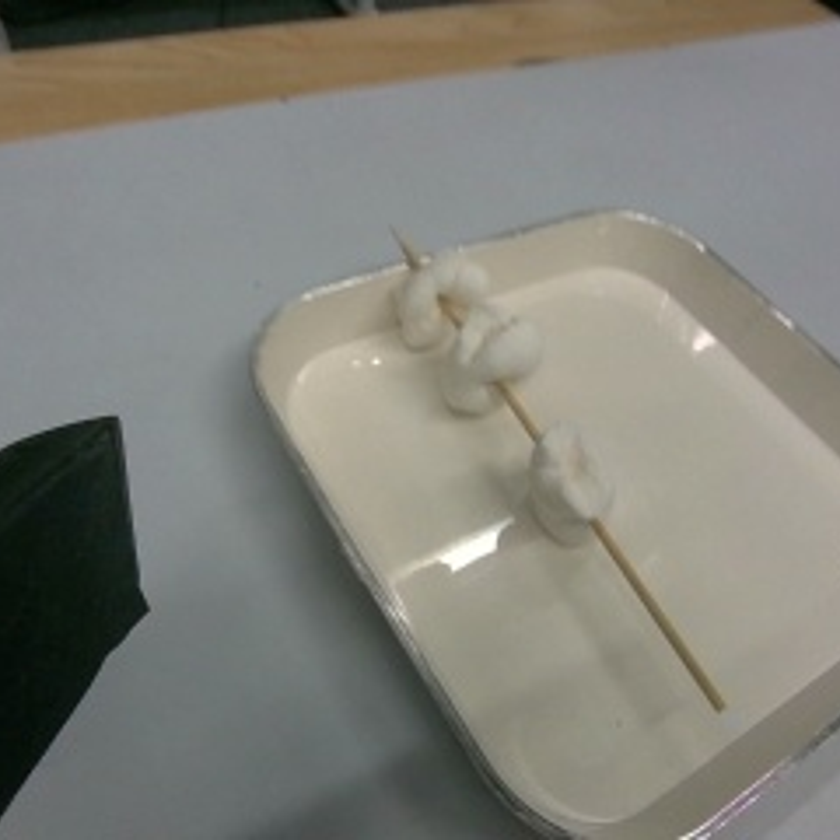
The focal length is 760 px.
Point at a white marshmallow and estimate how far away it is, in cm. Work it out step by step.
Pixel: (572, 495)
Opposite edges: (543, 440), (590, 534)
Apparent size = sqrt((590 - 543)^2 + (534 - 440)^2) = 105 px
Physical size: about 2.5 cm
Distance from the camera = focal length * physical size / apparent size = 760 * 2.5 / 105 = 18.1 cm
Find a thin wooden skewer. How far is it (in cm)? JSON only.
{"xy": [456, 316], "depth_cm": 21.1}
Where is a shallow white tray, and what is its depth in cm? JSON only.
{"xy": [733, 425], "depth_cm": 21.8}
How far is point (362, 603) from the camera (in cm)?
17.1
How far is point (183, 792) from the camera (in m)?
0.142
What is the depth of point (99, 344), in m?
0.206
